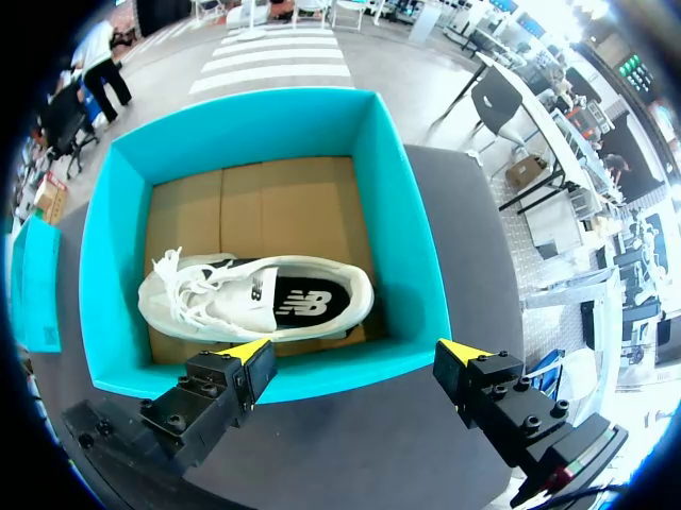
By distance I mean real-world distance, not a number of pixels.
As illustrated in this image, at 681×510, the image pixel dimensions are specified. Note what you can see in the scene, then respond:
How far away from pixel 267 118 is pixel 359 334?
30.5 centimetres

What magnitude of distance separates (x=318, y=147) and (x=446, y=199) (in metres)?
0.245

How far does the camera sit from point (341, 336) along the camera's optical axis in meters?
0.221

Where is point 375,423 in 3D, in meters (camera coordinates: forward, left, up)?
(0.264, -0.028, -0.237)

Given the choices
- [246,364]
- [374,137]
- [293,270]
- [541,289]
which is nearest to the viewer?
[246,364]

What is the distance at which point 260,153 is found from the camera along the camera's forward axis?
11.15 inches

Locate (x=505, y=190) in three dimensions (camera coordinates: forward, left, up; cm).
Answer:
(159.5, -133.3, 62.8)

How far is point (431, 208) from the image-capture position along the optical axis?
369 millimetres

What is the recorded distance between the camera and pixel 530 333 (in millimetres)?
1332

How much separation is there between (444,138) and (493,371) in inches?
76.30

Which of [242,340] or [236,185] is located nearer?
[242,340]

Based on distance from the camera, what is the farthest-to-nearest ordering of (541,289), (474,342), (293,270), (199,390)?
(541,289)
(474,342)
(293,270)
(199,390)

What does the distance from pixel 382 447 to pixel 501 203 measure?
190.6 centimetres

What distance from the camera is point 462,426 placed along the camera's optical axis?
289 mm

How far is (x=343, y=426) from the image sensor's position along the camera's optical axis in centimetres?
25.4

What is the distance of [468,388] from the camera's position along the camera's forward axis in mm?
69

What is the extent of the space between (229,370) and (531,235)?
7.301 ft

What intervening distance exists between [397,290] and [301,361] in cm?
13.5

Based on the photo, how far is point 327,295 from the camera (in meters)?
0.244

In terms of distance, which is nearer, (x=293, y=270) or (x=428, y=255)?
(x=428, y=255)

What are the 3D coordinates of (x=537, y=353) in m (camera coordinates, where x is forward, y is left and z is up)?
(1.320, -1.557, -0.787)

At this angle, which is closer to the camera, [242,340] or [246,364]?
[246,364]

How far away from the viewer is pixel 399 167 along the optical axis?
208 millimetres
